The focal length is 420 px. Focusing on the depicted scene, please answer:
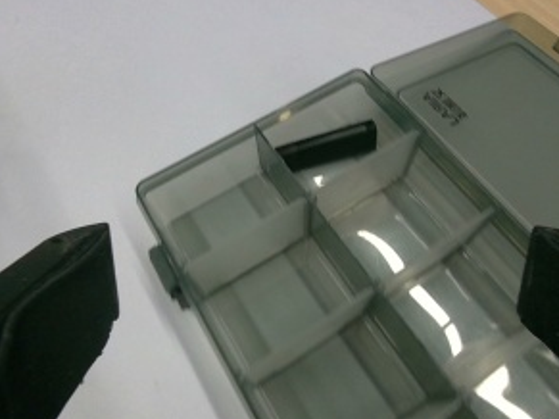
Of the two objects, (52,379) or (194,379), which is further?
(194,379)

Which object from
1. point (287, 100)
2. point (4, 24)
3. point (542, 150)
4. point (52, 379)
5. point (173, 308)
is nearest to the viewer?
point (52, 379)

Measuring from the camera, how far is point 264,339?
0.647ft

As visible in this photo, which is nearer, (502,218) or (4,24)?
(502,218)

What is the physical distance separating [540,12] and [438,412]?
305 mm

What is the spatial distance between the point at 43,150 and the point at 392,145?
0.679 feet

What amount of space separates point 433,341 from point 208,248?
11.9 cm

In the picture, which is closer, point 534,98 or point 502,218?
point 502,218

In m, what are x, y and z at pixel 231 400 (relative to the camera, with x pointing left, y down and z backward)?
(0.022, 0.086, -0.186)

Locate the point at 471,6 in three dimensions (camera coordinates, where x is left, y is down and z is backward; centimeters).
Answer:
(-13.6, -14.3, -29.3)

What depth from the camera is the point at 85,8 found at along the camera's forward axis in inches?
12.32

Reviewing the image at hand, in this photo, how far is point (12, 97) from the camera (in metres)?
0.277

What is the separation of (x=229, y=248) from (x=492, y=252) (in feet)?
0.415

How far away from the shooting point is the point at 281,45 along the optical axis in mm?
285

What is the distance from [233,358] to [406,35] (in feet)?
0.785

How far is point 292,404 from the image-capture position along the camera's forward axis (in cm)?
18.4

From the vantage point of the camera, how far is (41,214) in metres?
0.235

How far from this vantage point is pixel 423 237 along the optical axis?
0.215m

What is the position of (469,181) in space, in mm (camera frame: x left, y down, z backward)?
(-86, -13, -188)

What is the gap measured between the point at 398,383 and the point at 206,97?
198 millimetres

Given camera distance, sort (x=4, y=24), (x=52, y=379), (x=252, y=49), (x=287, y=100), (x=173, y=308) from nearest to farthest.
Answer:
(x=52, y=379) → (x=173, y=308) → (x=287, y=100) → (x=252, y=49) → (x=4, y=24)

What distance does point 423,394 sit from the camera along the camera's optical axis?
7.20 inches

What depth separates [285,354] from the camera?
17.4 cm
